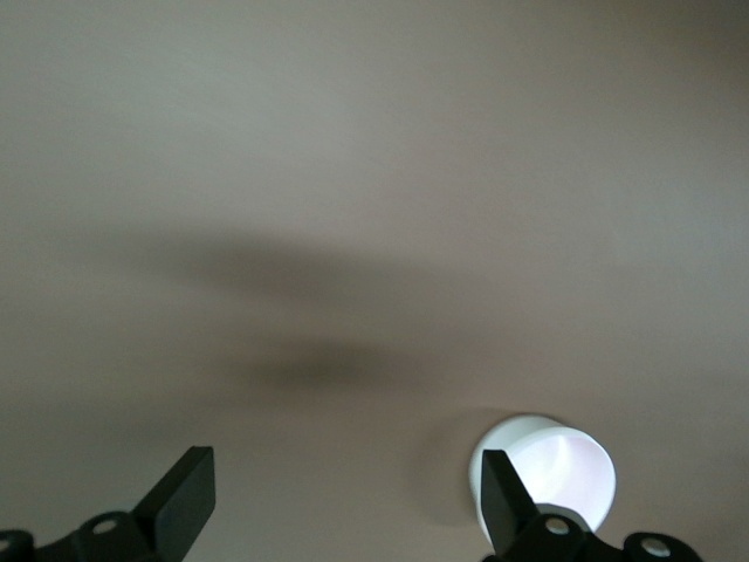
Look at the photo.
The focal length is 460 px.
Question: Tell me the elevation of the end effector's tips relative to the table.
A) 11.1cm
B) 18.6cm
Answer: B

